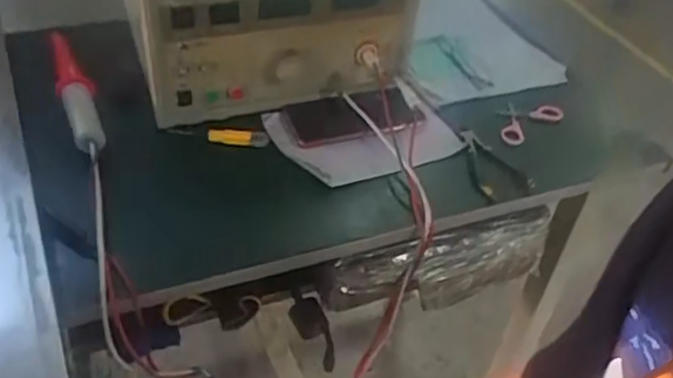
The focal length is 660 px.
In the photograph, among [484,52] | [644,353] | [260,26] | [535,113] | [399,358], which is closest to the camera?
[644,353]

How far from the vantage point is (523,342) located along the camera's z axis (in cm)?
105.3

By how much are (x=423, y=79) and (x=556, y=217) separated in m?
0.265

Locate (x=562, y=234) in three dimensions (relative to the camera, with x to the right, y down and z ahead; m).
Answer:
(0.321, 0.064, 0.945)

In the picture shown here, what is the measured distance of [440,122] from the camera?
0.832 meters

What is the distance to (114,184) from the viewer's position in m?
0.675

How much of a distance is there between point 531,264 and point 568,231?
0.248 feet

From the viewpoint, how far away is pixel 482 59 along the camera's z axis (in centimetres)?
106.5

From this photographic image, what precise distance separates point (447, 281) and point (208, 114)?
1.200 ft

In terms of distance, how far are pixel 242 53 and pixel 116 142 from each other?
7.11 inches

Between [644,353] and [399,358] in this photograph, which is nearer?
[644,353]

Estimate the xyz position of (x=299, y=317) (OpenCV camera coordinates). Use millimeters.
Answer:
(-46, 159, 823)

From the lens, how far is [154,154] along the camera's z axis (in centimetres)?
76.3

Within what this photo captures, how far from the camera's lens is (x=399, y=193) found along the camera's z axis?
0.750 m

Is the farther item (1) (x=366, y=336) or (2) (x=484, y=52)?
(1) (x=366, y=336)

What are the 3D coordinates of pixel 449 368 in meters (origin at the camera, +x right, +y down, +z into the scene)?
(0.261, 0.413, 1.535)

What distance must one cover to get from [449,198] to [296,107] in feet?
0.788

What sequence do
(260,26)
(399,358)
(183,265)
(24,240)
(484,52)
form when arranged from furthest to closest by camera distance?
(399,358) > (484,52) > (260,26) > (183,265) > (24,240)

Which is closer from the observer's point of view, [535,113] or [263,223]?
[263,223]

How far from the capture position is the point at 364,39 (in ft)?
2.745

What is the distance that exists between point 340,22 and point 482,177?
0.258 metres

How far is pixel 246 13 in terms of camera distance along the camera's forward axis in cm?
82.4

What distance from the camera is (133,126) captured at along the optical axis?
80.3 centimetres
